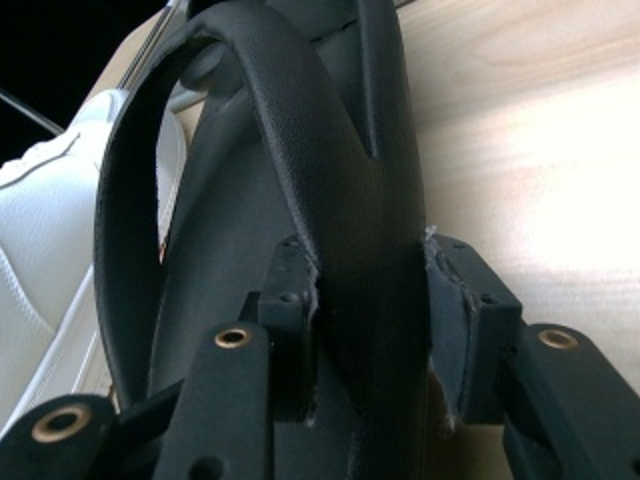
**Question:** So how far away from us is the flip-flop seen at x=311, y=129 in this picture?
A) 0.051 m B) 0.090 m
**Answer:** B

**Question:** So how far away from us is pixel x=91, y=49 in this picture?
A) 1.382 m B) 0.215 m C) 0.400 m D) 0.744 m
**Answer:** A

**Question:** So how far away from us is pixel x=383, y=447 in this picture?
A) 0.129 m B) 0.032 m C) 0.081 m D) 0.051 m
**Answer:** C

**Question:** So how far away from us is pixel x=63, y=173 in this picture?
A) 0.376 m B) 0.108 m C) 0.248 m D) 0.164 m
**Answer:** C

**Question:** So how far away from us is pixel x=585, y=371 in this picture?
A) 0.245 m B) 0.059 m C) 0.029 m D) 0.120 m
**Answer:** B

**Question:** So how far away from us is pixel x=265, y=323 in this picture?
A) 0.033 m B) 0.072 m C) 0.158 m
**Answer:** B

